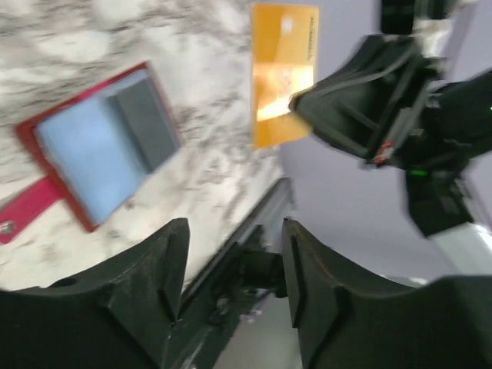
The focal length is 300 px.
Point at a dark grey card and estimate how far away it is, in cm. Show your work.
Position in the image: (139, 104)
Edge pixels: (129, 86), (166, 159)
Size in the image = √((166 - 129)² + (159 - 86)²) = 82 px
Real size ≈ 8.3 cm
Distance from the camera = focal length · real size / size in the image = 300 · 8.3 / 82 = 30.4 cm
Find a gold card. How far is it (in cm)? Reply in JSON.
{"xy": [284, 28], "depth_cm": 17.9}
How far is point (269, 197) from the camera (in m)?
0.654
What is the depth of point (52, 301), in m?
0.050
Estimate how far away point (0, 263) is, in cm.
20.5
